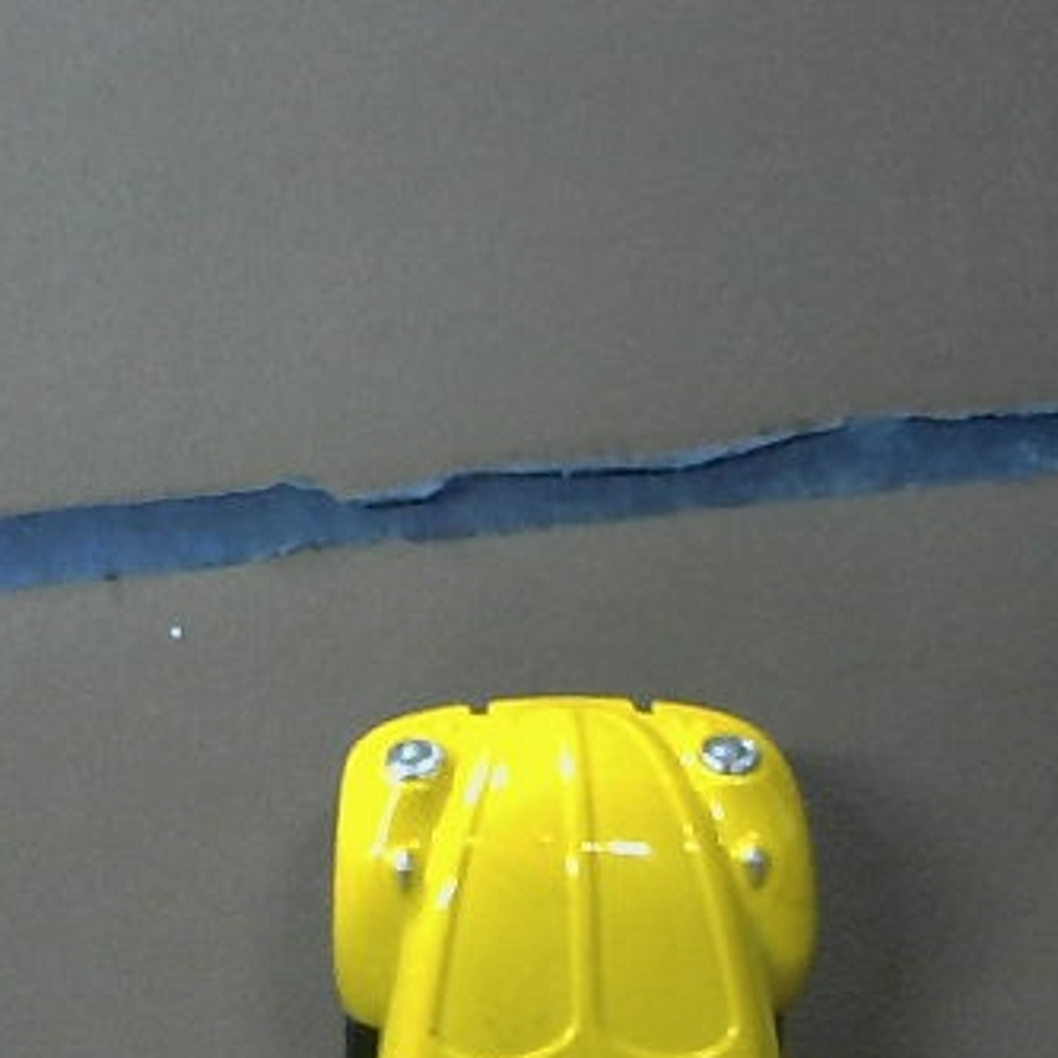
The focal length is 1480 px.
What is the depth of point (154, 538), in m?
0.181
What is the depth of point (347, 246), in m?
0.186
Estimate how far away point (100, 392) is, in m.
0.184
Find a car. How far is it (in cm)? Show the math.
Location: (576, 913)
Opposite edges: (335, 946), (811, 946)
Size in pixels = 811 - 335 = 476 px
Physical size ≈ 4.5 cm
Distance = focal length × physical size / size in pixels = 1480 × 4.5 / 476 = 14.0 cm
